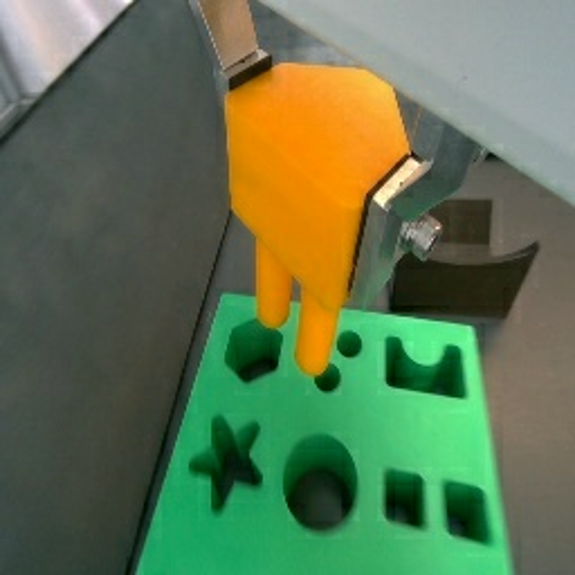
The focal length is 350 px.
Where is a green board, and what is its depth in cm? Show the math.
Pixel: (382, 461)
Edge pixels: (178, 435), (488, 435)
Size in the image = 488 − 178 = 310 px
True size ≈ 23.1 cm
Depth = focal length × true size / size in the image = 350 × 23.1 / 310 = 26.1 cm
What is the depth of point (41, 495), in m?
0.243
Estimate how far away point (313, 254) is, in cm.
12.7
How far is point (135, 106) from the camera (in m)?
0.412
